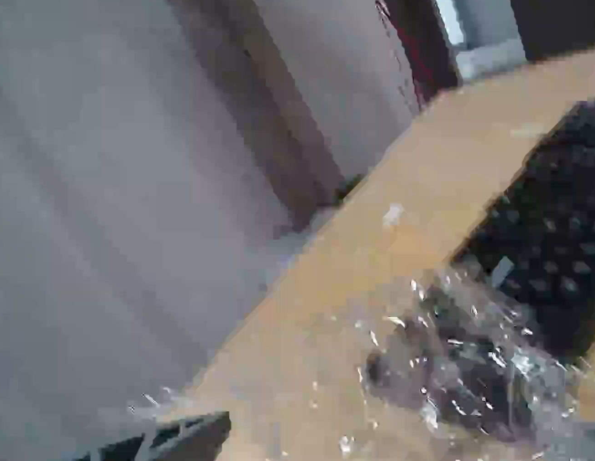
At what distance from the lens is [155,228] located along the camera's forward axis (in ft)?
5.588

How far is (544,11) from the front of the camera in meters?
3.600

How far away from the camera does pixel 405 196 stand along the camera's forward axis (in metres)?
0.553

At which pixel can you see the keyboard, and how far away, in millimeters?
(579, 225), 284 millimeters

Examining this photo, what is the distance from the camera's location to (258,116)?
2.496 m

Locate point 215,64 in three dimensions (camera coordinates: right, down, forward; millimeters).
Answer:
(-412, -826, 2332)

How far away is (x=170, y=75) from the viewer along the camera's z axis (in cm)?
211.4

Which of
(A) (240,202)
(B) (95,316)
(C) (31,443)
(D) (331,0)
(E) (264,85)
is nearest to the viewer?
(C) (31,443)

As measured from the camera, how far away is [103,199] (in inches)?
62.36

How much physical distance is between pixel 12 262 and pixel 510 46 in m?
4.528

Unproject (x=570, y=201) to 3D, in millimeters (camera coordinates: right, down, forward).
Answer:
(210, -28, 316)

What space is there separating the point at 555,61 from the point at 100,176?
140.8cm

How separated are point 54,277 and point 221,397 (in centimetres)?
141.1

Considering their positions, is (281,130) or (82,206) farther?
(281,130)

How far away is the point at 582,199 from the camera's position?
12.16 inches

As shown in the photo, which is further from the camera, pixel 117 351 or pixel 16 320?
pixel 117 351

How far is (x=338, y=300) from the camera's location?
41.6 centimetres

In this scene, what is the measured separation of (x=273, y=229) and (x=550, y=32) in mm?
3206
